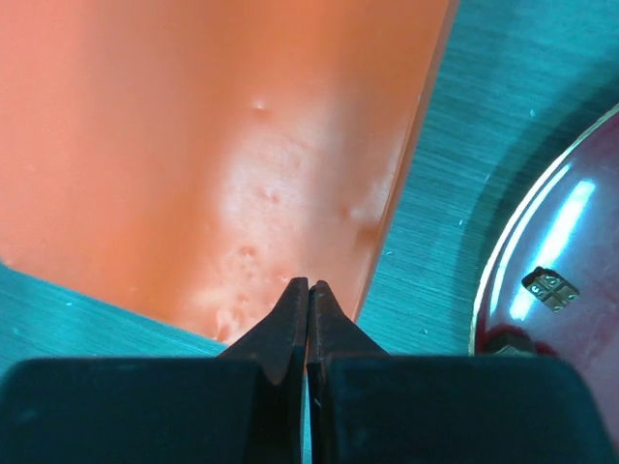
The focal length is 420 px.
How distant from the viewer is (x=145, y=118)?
17.5 cm

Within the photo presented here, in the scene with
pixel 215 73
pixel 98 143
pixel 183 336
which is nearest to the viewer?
pixel 215 73

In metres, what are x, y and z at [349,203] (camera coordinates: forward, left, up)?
(0.167, -0.016, 0.011)

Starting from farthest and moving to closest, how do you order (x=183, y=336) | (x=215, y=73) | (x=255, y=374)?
(x=183, y=336) → (x=215, y=73) → (x=255, y=374)

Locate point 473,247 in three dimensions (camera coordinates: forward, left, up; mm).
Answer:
(227, -90, -9)

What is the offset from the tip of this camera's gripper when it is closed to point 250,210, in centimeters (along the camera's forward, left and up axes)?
(2.8, 2.4, 2.9)

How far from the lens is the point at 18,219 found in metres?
0.208

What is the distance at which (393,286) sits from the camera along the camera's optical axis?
0.809 ft

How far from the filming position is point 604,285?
0.695ft

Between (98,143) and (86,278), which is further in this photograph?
(86,278)

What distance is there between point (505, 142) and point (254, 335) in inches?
6.80

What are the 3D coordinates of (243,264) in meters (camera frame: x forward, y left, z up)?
(0.187, 0.029, -0.015)

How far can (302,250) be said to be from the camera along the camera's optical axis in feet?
0.584

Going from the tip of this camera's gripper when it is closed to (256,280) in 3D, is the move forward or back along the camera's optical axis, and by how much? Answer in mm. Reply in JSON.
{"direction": "forward", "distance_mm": 39}

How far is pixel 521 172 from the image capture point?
0.209 meters

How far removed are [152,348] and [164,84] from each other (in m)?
0.213

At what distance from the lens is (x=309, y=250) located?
17.7 centimetres

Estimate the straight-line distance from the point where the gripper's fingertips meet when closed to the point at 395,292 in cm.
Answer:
11.2

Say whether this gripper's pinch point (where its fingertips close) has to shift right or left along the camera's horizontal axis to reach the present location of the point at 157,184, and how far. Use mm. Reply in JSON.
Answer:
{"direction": "left", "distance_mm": 66}

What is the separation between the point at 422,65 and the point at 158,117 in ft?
0.348

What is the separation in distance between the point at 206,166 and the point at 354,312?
0.291 feet

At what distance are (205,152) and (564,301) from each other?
0.195 meters

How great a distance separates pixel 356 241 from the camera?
17.1cm

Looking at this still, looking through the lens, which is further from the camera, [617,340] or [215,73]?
[617,340]

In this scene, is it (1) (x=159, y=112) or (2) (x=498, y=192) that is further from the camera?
(2) (x=498, y=192)

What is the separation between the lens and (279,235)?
0.178m

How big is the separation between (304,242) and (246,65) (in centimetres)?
7.3
